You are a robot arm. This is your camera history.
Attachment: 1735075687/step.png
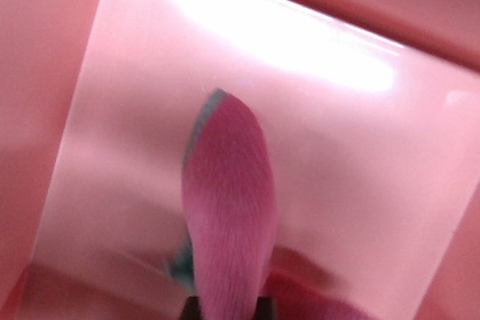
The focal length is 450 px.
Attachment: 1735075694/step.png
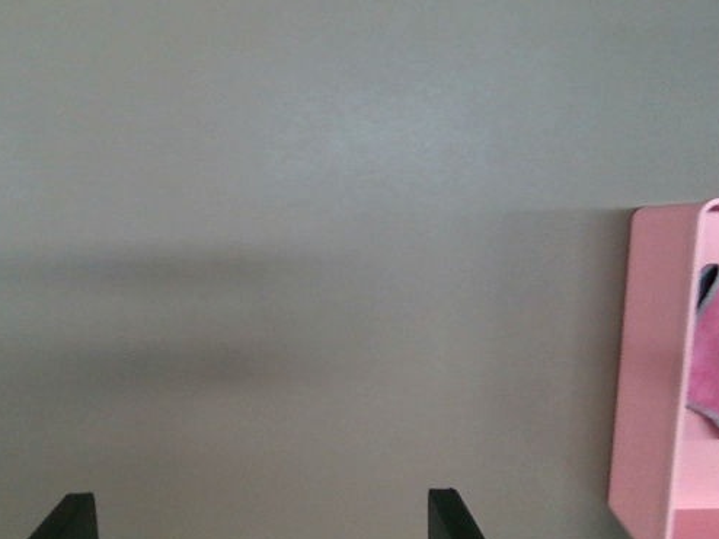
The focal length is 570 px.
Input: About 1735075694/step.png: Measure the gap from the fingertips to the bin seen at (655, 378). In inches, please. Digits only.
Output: 17.2
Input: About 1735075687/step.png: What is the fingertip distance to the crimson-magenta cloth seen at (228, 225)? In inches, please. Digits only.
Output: 1.6
